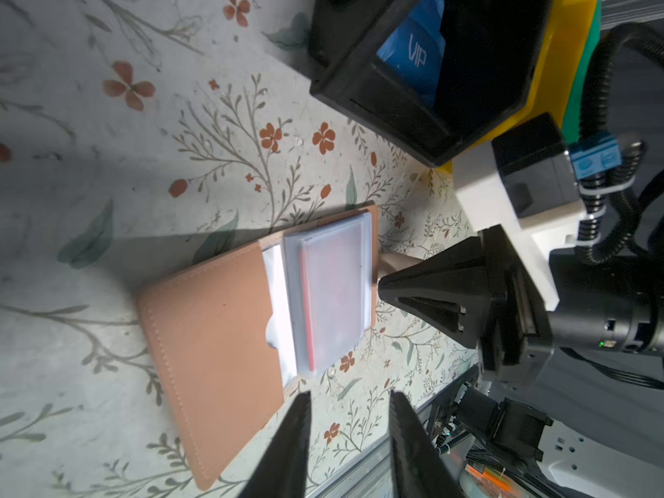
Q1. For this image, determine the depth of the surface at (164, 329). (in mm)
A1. 122

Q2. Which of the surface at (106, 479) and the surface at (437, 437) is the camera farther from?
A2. surface at (437, 437)

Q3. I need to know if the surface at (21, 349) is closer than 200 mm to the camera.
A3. yes

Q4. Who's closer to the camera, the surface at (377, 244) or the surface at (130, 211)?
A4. surface at (130, 211)

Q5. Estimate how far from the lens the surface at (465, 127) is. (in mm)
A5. 183

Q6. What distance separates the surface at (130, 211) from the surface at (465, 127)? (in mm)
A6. 193

